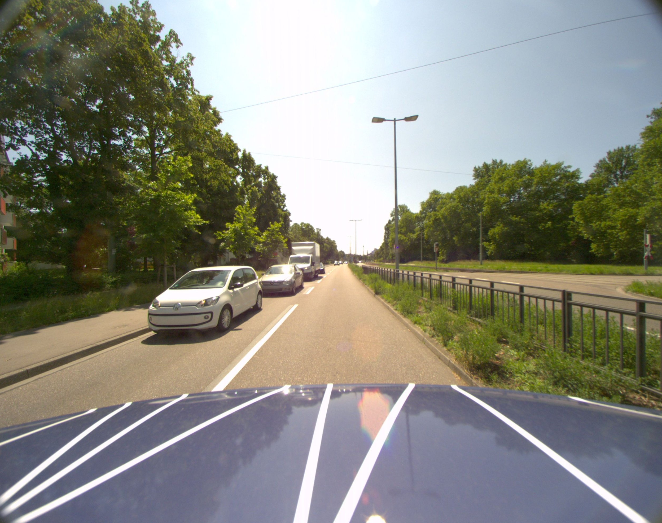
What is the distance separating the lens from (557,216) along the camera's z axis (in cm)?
5015

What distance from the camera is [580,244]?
4902 cm

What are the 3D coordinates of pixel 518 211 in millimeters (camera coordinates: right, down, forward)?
(40176, -10595, 52003)

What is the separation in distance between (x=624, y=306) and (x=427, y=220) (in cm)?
6692

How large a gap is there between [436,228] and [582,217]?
2943 centimetres

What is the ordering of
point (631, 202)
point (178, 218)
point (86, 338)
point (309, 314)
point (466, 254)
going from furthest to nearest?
1. point (466, 254)
2. point (631, 202)
3. point (178, 218)
4. point (309, 314)
5. point (86, 338)

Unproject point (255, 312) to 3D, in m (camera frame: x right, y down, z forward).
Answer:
(-2.40, 1.61, 7.59)

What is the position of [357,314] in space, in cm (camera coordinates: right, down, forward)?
(80, 162, 740)

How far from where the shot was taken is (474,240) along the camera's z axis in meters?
59.0

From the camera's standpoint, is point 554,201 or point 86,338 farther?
point 554,201

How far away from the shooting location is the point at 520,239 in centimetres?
5263

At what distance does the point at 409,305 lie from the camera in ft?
21.5

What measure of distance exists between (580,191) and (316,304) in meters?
71.3

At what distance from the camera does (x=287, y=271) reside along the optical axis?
12.9 meters

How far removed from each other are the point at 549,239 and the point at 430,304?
57.4 m

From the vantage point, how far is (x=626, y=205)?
3564cm

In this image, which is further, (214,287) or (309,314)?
(309,314)

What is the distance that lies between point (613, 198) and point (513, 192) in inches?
957

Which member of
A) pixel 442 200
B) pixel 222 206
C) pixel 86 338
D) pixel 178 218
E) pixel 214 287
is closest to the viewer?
pixel 86 338

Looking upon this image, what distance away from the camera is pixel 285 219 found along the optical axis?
39053 millimetres

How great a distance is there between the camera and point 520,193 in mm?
53012

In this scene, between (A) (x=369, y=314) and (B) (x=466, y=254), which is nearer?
(A) (x=369, y=314)

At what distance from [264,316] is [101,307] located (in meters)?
5.00
